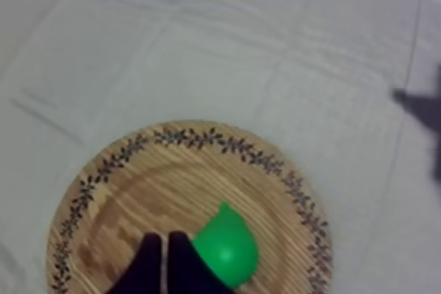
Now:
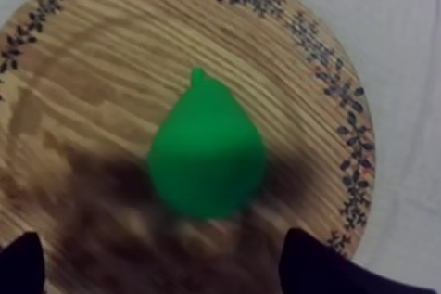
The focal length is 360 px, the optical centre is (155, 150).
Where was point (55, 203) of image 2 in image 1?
[117, 274]
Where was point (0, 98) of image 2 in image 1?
[92, 199]
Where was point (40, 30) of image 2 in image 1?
[127, 160]
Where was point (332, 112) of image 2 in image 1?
[305, 236]
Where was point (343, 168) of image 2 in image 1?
[309, 271]
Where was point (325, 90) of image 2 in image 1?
[302, 222]
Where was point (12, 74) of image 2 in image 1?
[103, 185]
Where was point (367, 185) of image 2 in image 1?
[325, 283]
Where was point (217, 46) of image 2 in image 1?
[238, 190]
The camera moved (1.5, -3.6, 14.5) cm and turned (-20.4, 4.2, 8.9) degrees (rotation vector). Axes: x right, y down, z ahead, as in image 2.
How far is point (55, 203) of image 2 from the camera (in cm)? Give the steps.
Same point in image 1: (117, 274)
Lens distortion: too large to triangulate
Estimated depth ≈ 26.3 cm
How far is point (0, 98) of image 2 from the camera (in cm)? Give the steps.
Same point in image 1: (92, 199)
Lens distortion: too large to triangulate
Estimated depth ≈ 26.3 cm
